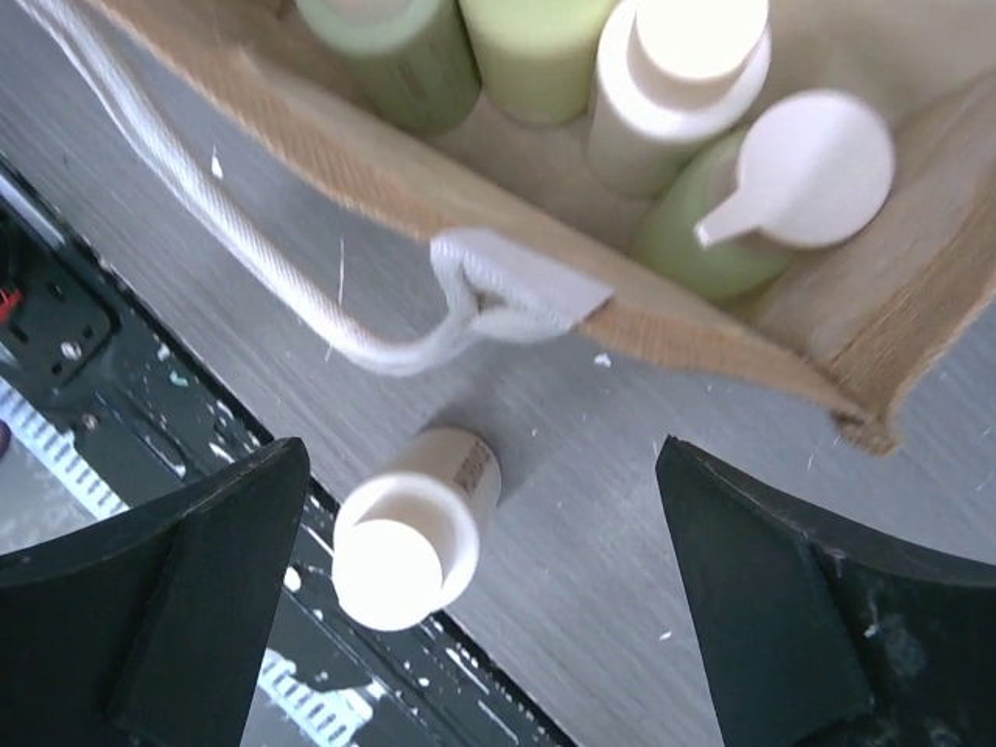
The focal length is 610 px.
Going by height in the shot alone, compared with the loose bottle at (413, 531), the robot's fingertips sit higher.
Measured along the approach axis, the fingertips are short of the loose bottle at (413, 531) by 29 millimetres.
